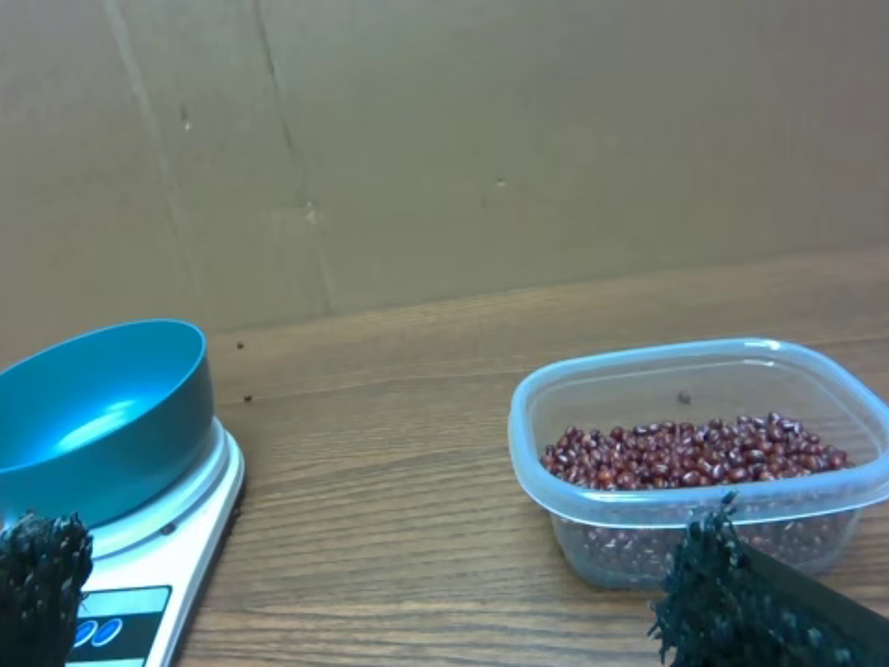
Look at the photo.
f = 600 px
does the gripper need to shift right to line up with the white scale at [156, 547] nope
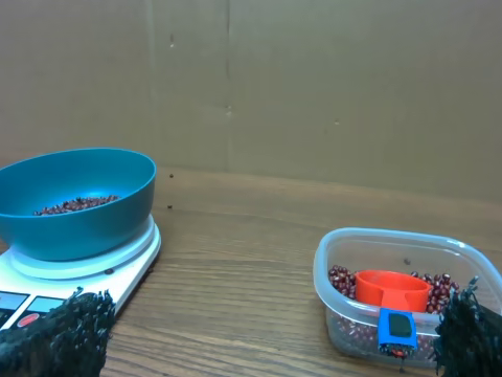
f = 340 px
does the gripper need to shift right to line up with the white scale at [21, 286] nope
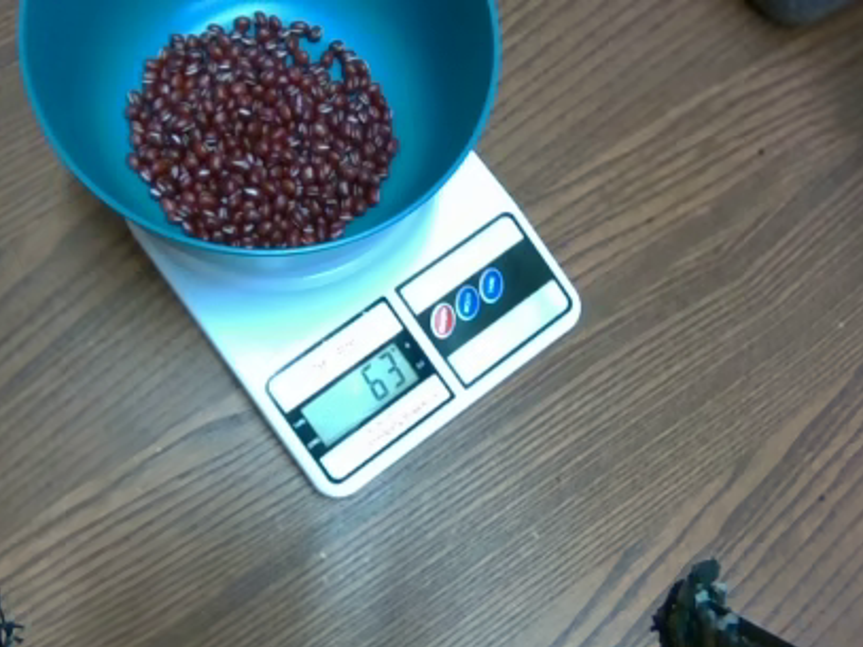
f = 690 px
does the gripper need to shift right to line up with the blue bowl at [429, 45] yep
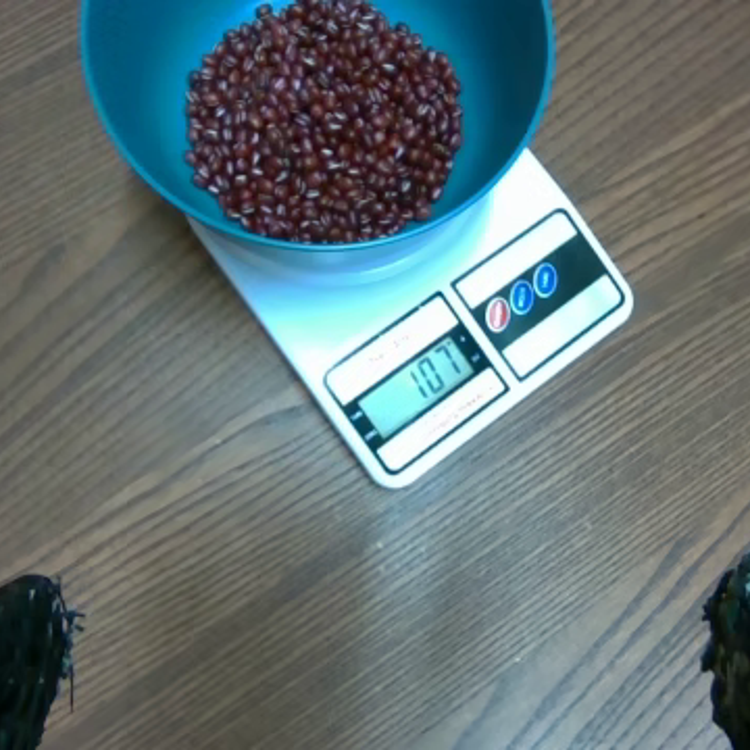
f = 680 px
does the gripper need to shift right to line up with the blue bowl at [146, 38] nope
